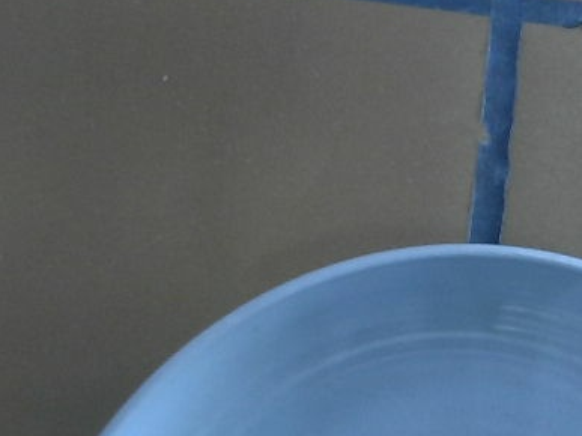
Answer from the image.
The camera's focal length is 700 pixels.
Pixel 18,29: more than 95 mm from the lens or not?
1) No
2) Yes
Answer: 2) Yes
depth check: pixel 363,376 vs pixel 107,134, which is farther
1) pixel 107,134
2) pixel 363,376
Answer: 1) pixel 107,134
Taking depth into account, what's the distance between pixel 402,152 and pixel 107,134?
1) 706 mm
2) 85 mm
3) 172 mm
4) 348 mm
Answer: 2) 85 mm
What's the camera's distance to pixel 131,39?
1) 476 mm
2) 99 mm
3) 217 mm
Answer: 3) 217 mm
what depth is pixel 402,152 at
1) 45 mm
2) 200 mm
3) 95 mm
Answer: 2) 200 mm
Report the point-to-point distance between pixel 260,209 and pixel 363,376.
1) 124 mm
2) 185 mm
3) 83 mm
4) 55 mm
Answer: 4) 55 mm
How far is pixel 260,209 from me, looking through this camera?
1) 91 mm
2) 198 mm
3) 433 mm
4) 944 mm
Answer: 2) 198 mm
